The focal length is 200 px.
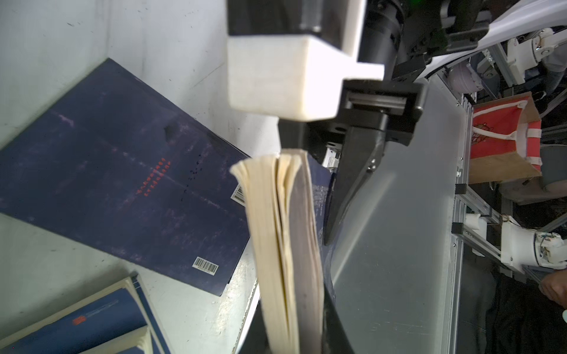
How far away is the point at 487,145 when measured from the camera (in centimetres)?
64.7

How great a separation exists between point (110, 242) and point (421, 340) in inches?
24.13

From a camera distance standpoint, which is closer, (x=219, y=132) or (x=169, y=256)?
(x=169, y=256)

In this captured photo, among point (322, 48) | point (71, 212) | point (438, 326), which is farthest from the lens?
point (438, 326)

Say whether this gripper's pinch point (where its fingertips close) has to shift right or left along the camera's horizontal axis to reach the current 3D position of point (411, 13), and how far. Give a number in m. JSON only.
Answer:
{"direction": "right", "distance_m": 0.099}

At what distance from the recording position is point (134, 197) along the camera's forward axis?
0.189 meters

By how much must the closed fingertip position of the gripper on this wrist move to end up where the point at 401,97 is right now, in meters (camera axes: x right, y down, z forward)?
(0.064, -0.095, 0.024)

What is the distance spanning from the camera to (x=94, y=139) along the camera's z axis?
0.180 metres

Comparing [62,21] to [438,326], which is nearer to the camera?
[62,21]

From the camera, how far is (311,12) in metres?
0.051

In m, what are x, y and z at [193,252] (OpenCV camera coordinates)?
(-0.106, 0.075, 0.210)

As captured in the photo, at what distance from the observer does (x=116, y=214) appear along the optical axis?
0.592 feet

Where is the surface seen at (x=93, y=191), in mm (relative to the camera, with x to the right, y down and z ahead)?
(-176, 11, 175)

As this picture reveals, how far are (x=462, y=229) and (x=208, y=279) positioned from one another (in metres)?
0.626

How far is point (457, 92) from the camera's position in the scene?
24.84 inches

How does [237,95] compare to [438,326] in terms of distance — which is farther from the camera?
[438,326]

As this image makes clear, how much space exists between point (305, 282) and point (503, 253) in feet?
2.839

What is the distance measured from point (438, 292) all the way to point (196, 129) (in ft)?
2.102

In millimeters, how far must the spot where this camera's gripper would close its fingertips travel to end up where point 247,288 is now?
205

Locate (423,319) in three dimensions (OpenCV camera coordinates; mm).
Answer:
(303, 312, 466)

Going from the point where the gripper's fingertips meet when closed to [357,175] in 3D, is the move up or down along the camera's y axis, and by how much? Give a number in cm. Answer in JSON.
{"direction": "up", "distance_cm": 5.2}

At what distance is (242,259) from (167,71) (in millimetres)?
241

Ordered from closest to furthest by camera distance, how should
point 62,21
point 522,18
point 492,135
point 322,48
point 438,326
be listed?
1. point 322,48
2. point 62,21
3. point 522,18
4. point 438,326
5. point 492,135

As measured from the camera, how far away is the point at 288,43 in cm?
5.4

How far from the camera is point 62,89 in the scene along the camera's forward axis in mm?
194

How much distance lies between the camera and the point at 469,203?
580mm

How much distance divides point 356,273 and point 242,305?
214 millimetres
